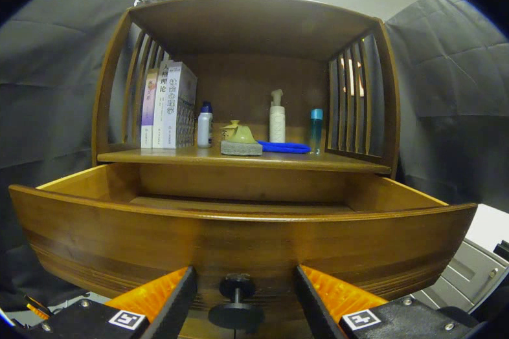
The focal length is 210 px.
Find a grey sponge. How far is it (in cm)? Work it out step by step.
Location: (241, 149)
Edge pixels: (220, 147), (262, 150)
Size in pixels = sqrt((262 - 220)^2 + (150 - 147)^2) = 42 px
Physical size ≈ 7.5 cm
Distance from the camera = focal length * physical size / size in pixels = 210 * 7.5 / 42 = 37.5 cm
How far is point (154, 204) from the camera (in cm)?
40.9
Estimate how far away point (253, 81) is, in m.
0.605
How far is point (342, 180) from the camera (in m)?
0.464
